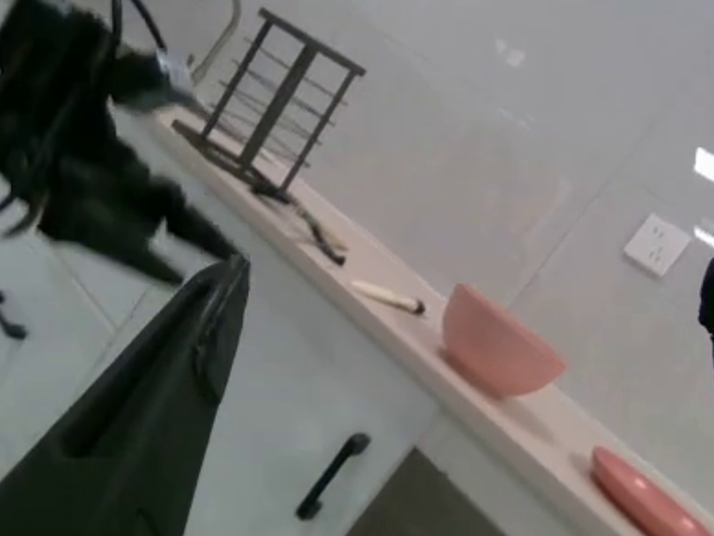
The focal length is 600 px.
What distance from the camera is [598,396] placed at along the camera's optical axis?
1000mm

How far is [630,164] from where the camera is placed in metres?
1.061

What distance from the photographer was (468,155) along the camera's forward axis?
124.4 centimetres

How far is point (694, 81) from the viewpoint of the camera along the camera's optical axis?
1030 mm

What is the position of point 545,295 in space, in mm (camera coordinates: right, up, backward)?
(353, -52, -1092)

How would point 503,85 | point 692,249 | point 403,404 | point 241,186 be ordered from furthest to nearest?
point 503,85
point 692,249
point 241,186
point 403,404

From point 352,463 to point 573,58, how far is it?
0.955 m

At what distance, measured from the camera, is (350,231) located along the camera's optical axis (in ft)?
3.747

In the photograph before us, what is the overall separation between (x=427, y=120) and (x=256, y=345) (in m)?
0.813

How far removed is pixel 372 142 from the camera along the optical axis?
1383mm

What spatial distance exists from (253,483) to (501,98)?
0.929 metres

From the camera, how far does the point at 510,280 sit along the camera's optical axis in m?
1.134

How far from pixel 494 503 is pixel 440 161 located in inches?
35.39

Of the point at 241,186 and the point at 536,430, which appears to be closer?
the point at 536,430

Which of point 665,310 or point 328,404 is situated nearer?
point 328,404

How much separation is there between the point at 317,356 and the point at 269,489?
0.465 ft

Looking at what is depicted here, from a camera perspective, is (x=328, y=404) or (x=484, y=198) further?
(x=484, y=198)

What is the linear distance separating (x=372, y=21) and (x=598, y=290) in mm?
841

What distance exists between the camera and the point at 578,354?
3.388 ft

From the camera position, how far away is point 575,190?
1.106 m

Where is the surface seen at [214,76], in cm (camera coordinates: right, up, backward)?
(-35.8, 48.6, -160.2)

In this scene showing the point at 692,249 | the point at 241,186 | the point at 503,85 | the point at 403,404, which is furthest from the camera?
the point at 503,85

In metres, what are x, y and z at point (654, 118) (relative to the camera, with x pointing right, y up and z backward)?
(0.547, 0.277, -1.055)
